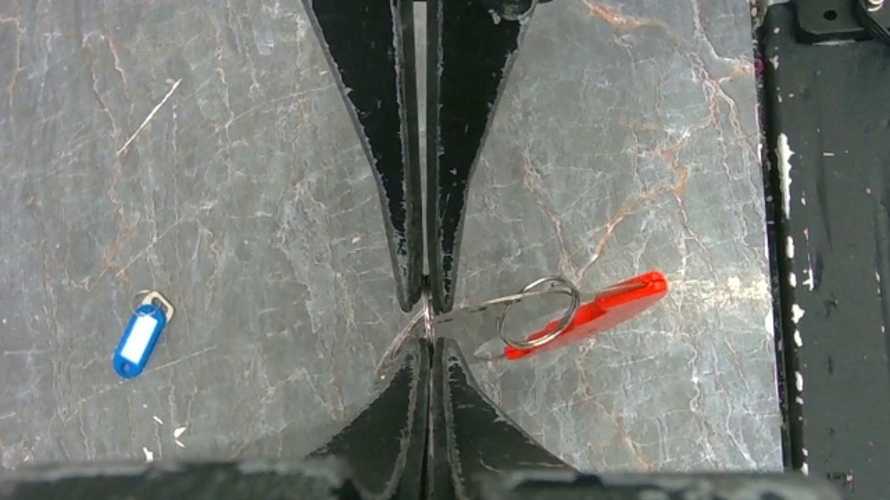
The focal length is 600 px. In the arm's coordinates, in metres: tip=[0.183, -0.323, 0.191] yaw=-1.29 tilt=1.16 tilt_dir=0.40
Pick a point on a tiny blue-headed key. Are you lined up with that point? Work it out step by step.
Tiny blue-headed key: pixel (138, 340)
Where the gripper would land if lowered straight down: (527, 395)
Gap right in the picture ≈ -0.240 m
Gap up in the picture ≈ 0.038 m
Picture right, in the arm's axes = (cos(yaw), sin(yaw)) = (cos(-1.29), sin(-1.29)) = (0.277, -0.961)
Picture up, in the arm's axes = (-sin(yaw), cos(yaw)) = (0.961, 0.277)
Move = gap right · picture right + gap up · picture up = -0.240 · (0.277, -0.961) + 0.038 · (0.961, 0.277) = (-0.030, 0.241) m
New position = tip + move = (0.183, -0.323) + (-0.030, 0.241) = (0.153, -0.082) m
Distance to move = √((-0.030)² + 0.241²) = 0.243 m
Lined up (within 0.02 m)? 0.243 ≥ 0.02, so no
